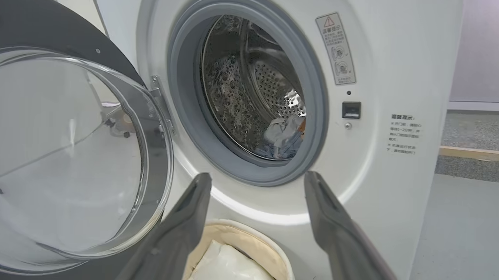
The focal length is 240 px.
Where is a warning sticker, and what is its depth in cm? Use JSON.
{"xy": [328, 22], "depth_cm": 25.1}
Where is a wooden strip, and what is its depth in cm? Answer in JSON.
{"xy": [484, 154], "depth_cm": 68.4}
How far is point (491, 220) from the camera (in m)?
0.590
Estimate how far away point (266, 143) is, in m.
0.566
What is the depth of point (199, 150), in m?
0.500
